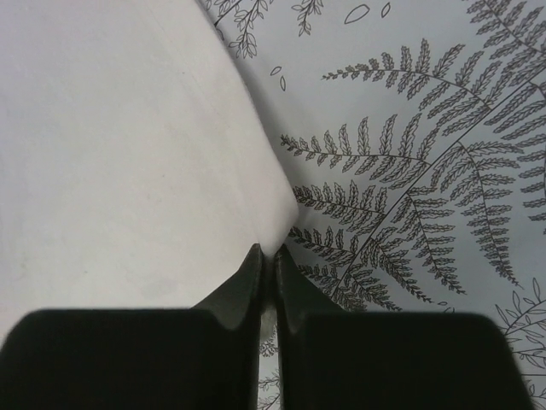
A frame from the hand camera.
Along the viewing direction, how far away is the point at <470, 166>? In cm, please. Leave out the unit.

11

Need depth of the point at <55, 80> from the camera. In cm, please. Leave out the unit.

17

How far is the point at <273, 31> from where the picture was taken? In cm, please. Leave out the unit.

12

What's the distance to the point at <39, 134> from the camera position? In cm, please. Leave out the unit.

19

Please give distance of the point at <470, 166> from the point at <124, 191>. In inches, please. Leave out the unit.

6

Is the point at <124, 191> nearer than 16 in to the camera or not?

yes

